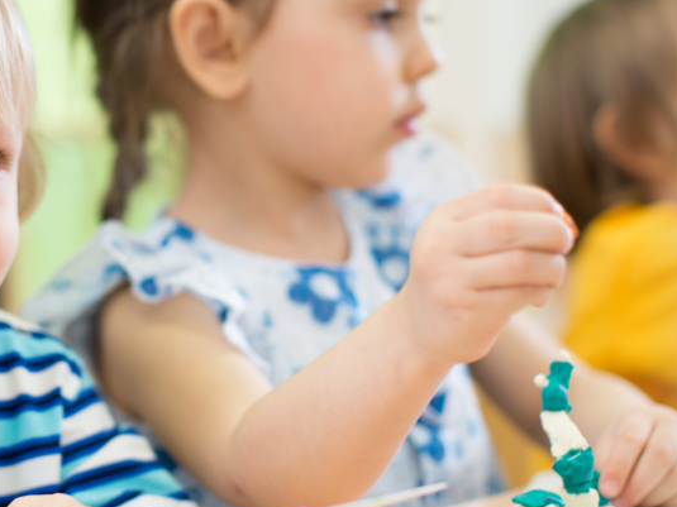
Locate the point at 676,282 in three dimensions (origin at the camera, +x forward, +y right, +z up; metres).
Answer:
(1.36, 0.30, -0.03)

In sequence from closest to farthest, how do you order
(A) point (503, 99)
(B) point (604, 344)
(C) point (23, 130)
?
(C) point (23, 130) → (B) point (604, 344) → (A) point (503, 99)

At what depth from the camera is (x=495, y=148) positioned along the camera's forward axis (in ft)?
7.24

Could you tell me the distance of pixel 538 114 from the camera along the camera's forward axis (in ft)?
5.30

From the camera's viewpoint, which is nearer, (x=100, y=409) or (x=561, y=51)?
(x=100, y=409)

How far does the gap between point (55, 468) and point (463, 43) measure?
1.59m

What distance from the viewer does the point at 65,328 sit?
2.75ft

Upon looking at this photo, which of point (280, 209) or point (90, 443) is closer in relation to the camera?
point (90, 443)

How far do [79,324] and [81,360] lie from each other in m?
0.09

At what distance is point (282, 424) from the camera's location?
2.18ft

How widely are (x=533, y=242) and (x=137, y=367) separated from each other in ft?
1.01

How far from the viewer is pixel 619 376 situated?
1380mm

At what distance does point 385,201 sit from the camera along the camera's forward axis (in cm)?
99

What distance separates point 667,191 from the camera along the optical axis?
1543 mm

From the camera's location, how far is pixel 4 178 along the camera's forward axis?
64 cm

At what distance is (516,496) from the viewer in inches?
24.8

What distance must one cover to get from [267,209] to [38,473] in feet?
0.89

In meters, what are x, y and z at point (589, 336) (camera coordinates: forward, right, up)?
(1.40, 0.23, -0.08)

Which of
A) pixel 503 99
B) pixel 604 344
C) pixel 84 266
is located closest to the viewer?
pixel 84 266

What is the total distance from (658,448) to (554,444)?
12cm

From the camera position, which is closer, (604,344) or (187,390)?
(187,390)

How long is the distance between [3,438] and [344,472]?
17 cm

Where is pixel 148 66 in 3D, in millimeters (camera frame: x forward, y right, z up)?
(889, -117, 117)
